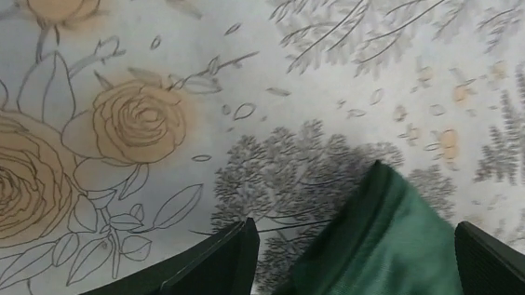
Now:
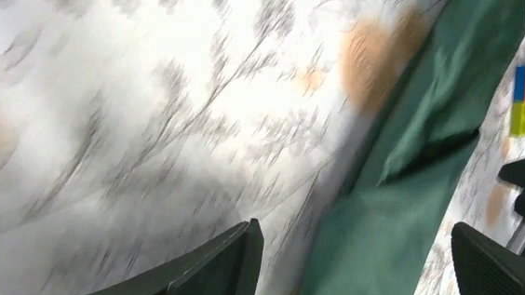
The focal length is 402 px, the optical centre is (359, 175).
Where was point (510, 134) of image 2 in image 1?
out of view
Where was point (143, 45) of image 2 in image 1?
[524, 198]
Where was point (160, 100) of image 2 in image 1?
[519, 222]
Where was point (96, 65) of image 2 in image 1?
[510, 205]
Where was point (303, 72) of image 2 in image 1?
out of view
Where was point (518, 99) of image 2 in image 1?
out of view
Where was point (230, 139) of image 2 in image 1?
out of view
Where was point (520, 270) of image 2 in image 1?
on the gripper
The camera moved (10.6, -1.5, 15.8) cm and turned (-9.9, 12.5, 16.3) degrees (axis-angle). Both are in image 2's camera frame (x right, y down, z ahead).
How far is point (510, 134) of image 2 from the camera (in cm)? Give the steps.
In image 1: out of view, so can't triangulate
Depth ≈ 37.0 cm
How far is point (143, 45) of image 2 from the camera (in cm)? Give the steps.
In image 1: (524, 198)
Lens distortion: small
Corrected for the turn = (524, 198) rotated by (9.9, -12.5, -16.3) degrees = (421, 97)
Shift in x = 421 − 143 = 278 px
Pixels from centre = 421 − 359 = 62 px
Depth = (focal length × move right − pixels from centre × move ahead) ÷ shift = (402 × 10.6 − 62 × 15.8) ÷ 278 = (4261.2 − 979.6) ÷ 278 = 3281.6 ÷ 278 = 11.8 cm
